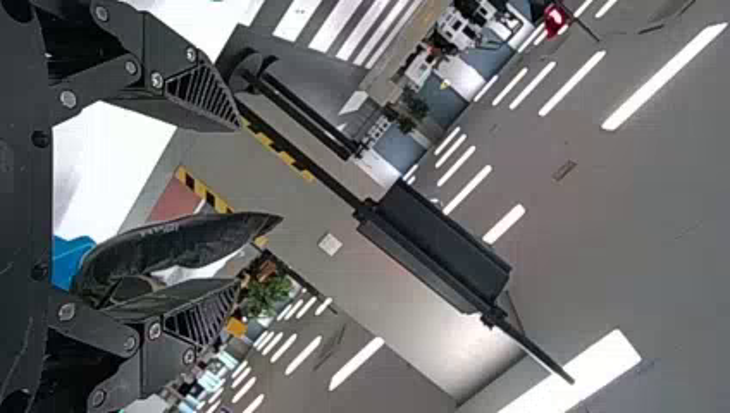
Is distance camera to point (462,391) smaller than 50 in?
no
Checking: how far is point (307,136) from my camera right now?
259.7 cm
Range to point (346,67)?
456.0 cm
